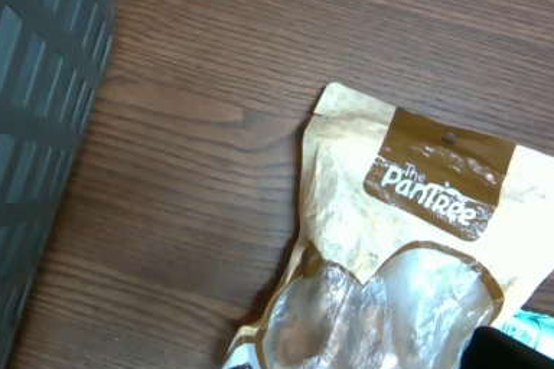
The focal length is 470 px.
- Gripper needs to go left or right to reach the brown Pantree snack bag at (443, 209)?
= right
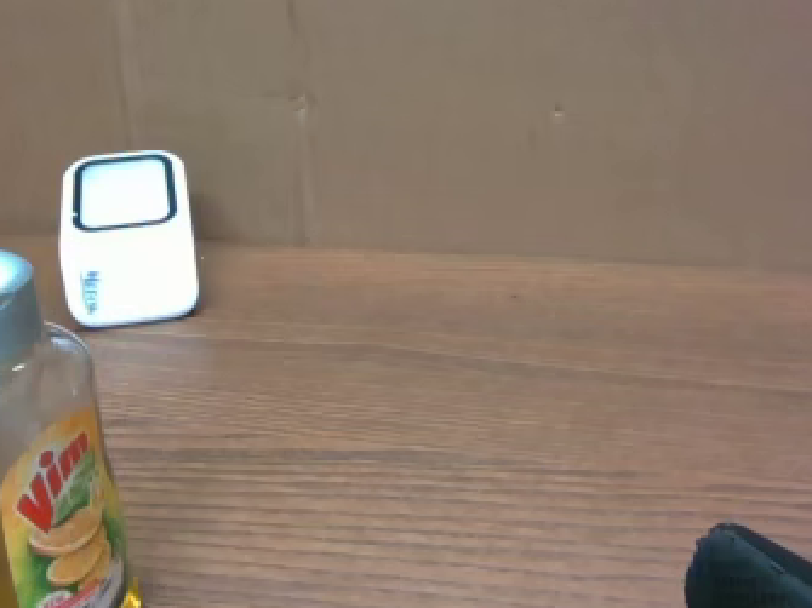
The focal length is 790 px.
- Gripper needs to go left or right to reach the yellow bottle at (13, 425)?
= left
